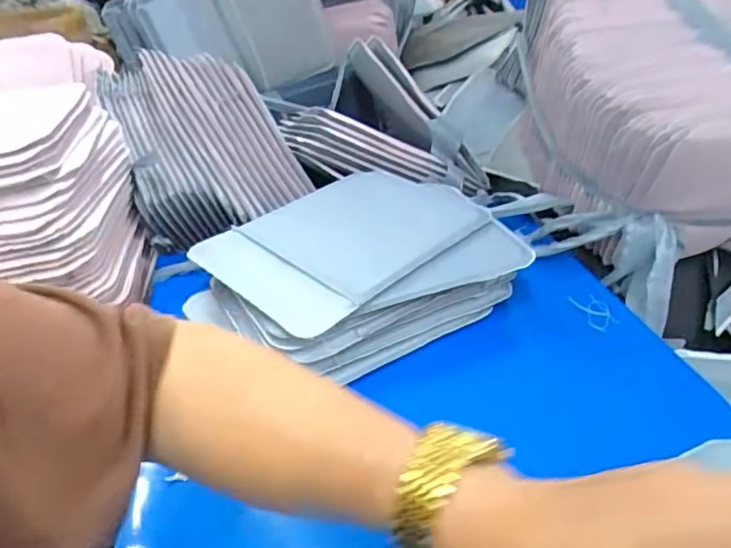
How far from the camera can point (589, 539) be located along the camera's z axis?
190 millimetres

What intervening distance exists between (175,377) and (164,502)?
0.748ft

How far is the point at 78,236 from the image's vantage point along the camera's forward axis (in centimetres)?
57.3

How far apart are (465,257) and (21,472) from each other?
18.33 inches

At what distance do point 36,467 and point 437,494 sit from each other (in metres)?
0.176

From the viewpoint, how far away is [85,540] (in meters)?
0.261

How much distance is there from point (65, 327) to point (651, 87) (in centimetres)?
63.1

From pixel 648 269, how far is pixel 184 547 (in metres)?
0.576

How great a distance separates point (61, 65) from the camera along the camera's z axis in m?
0.837

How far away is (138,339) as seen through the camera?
29.6 cm

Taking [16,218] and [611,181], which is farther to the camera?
[611,181]

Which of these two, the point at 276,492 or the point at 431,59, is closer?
the point at 276,492

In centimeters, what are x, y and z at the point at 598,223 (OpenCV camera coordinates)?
(29.4, -6.3, 68.1)

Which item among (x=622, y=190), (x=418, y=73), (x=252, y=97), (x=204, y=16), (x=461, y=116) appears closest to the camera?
(x=622, y=190)

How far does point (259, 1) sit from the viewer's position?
934 millimetres

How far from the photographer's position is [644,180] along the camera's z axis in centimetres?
62.2

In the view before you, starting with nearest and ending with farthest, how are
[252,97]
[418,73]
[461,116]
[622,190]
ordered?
[622,190] → [252,97] → [461,116] → [418,73]

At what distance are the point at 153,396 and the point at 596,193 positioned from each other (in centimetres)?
59.8

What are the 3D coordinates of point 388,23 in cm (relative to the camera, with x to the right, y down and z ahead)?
(4.8, -51.6, 111.2)

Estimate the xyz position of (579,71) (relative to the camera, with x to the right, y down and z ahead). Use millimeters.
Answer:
(258, -244, 650)

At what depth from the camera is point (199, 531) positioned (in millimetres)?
453

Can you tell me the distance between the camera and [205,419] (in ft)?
0.933

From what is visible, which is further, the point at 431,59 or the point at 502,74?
the point at 431,59
